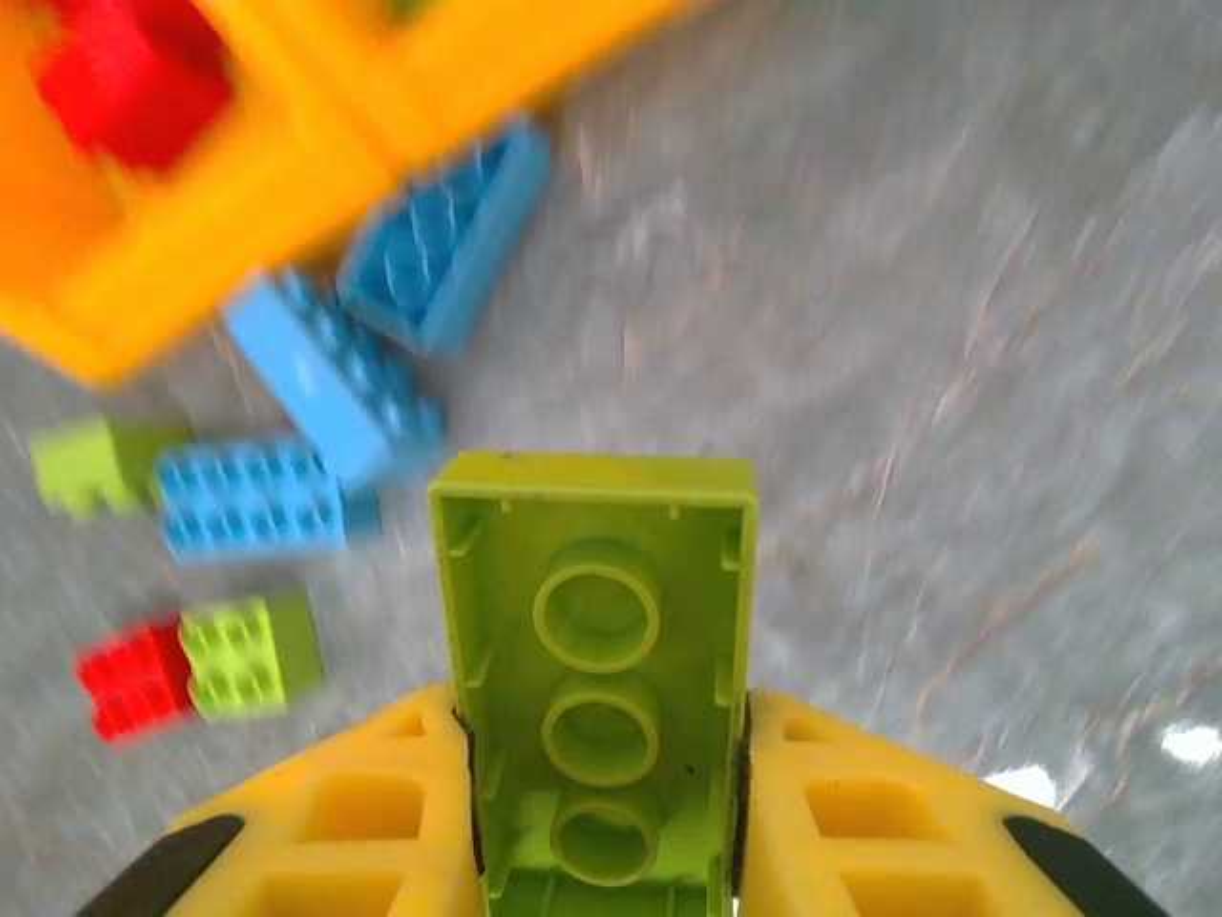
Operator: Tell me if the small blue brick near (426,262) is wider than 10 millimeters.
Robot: yep
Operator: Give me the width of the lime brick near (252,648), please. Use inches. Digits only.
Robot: 1.5
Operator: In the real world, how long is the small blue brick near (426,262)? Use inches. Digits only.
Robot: 2.3
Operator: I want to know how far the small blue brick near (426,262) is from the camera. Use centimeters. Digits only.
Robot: 20.3
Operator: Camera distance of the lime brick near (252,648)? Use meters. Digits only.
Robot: 0.223
